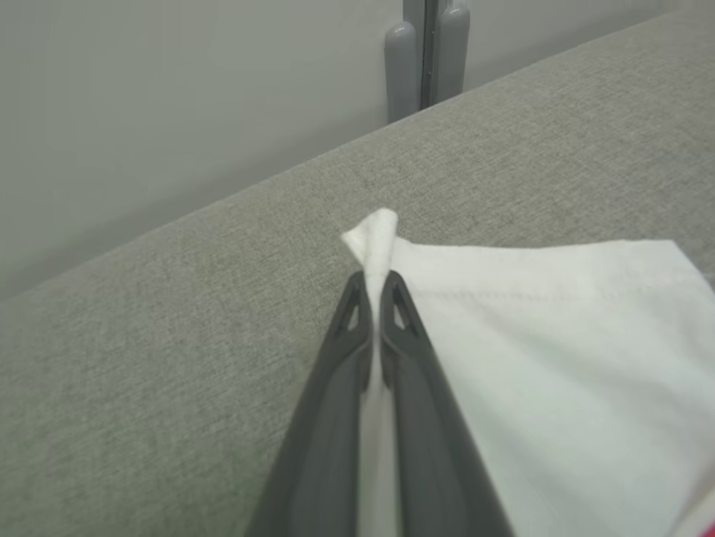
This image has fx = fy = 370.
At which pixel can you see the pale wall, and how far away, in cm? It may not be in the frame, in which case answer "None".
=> x=132, y=89, 34.1cm
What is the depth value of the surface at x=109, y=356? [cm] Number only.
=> 12.5
